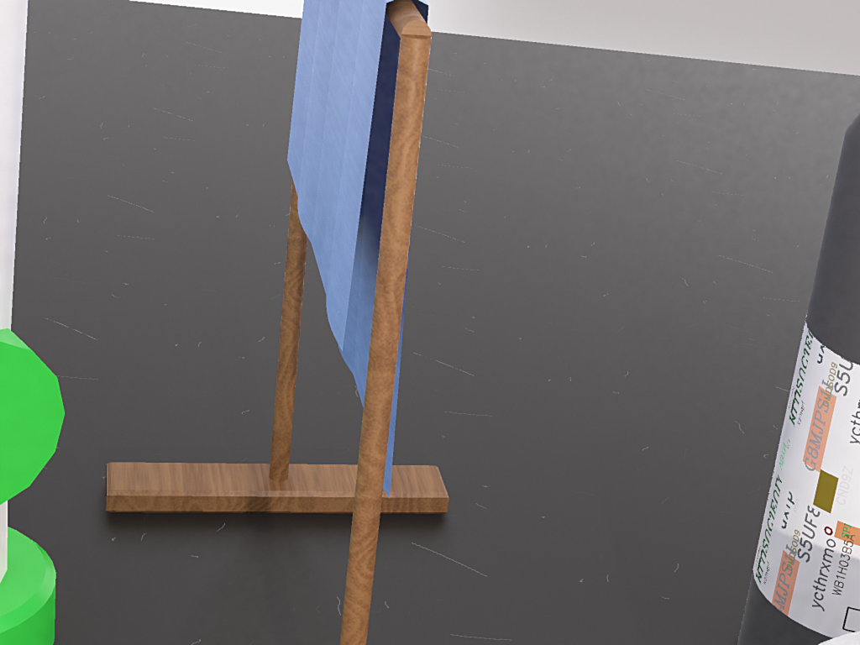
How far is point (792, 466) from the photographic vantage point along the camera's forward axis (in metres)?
0.676

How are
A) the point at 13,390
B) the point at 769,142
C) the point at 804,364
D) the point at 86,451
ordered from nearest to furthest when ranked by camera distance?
the point at 13,390, the point at 804,364, the point at 86,451, the point at 769,142

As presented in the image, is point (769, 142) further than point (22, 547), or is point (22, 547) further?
point (769, 142)

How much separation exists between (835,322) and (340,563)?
252mm

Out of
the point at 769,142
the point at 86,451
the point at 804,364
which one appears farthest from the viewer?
the point at 769,142

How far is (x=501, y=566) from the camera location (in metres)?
0.776

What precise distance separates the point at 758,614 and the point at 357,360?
0.203 meters

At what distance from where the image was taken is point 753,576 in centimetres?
71.5

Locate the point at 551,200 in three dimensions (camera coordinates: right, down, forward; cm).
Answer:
(8.9, -9.0, 125.5)

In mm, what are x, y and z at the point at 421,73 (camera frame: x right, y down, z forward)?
(-3, -72, 492)

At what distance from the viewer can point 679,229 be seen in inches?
48.23

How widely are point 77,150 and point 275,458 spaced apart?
520 mm

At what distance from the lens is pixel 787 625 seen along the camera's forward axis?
0.688m

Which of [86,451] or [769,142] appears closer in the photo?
[86,451]

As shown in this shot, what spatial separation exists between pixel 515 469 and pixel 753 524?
0.121 metres

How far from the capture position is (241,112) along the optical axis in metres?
1.374

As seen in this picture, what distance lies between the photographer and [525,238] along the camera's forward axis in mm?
1175

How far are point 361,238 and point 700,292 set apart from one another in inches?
20.33

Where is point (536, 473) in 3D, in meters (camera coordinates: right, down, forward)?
(0.054, 0.076, 0.862)

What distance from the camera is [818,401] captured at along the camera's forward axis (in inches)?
25.86

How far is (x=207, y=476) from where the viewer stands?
0.799 metres

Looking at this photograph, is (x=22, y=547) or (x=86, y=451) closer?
(x=22, y=547)

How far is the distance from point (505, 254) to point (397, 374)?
58.8cm
